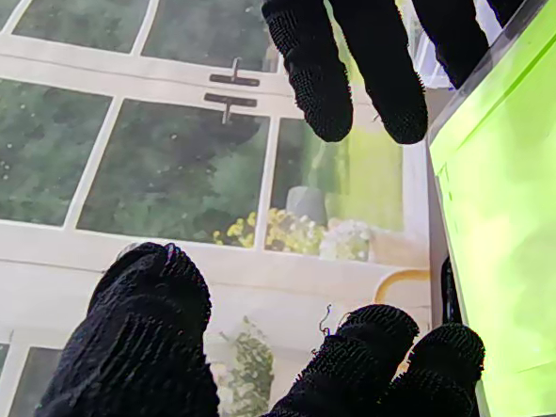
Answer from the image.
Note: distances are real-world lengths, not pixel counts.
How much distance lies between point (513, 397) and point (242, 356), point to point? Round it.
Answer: Just about 43 centimetres.
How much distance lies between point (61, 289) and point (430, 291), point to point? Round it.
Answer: Just about 40 centimetres.
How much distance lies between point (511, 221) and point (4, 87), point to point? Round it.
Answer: Just about 71 centimetres.
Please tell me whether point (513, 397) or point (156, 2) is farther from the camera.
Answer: Point (156, 2), it's more distant.
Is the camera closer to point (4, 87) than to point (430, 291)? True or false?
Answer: False
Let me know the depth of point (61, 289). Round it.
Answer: 57 centimetres or so.
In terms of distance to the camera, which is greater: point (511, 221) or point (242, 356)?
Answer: Point (242, 356) is the farther one.
